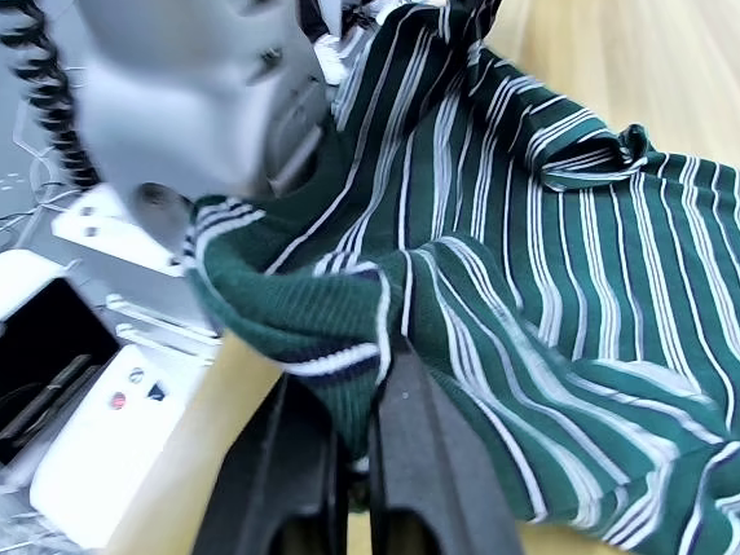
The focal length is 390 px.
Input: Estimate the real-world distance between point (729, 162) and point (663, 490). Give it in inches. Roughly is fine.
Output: 10
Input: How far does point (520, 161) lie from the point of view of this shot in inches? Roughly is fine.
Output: 10
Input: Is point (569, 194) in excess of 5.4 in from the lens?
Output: Yes.
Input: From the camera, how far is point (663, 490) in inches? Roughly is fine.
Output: 5
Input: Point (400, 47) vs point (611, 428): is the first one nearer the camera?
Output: No.
